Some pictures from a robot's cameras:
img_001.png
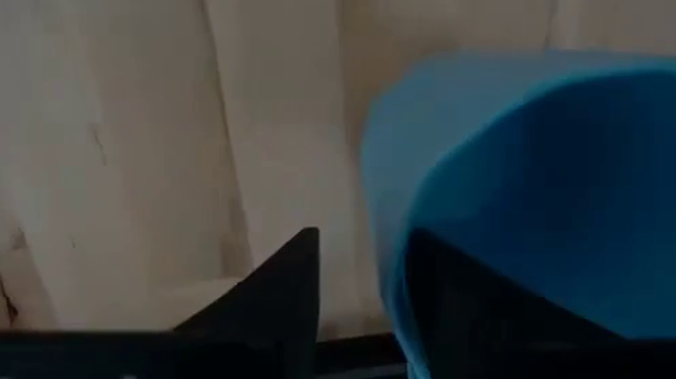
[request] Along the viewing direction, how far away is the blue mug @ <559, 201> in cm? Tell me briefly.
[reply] Roughly 16.2cm.
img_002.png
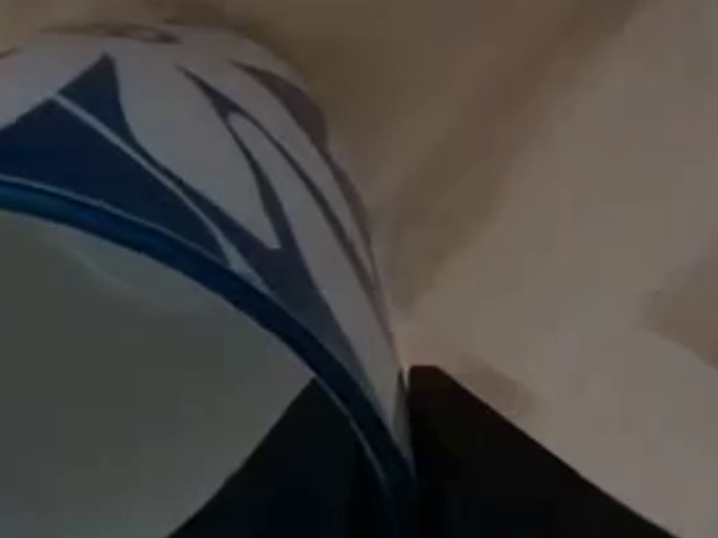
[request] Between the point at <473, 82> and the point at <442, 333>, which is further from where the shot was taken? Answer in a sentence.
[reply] It would be the point at <442, 333>.
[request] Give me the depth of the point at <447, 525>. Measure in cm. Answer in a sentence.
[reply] I'd estimate 7.8cm.
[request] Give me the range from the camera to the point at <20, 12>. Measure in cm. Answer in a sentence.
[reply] Its depth is about 15.8cm.
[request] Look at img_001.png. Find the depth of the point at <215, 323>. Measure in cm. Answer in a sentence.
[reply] It's about 6.3cm away.
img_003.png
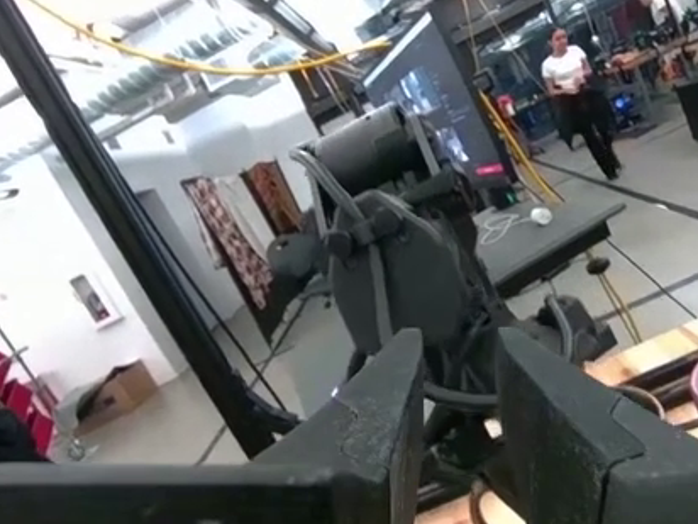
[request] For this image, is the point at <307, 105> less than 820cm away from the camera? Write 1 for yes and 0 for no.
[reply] 1
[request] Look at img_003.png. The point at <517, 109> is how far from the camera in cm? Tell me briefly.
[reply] Somewhere near 544.1cm.
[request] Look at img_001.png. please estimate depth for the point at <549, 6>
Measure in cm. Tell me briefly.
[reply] 16.9cm, roughly.
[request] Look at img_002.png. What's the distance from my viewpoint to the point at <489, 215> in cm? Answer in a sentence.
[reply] The camera is 17.5cm from the point at <489, 215>.
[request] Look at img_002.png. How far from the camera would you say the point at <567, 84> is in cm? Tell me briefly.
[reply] 16.1cm, roughly.
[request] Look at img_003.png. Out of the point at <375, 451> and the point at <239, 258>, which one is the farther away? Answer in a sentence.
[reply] I think the point at <239, 258>.
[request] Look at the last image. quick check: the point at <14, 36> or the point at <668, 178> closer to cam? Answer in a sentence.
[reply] It's the point at <14, 36>.
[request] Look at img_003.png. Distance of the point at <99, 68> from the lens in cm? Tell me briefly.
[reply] 451.6cm from the camera.
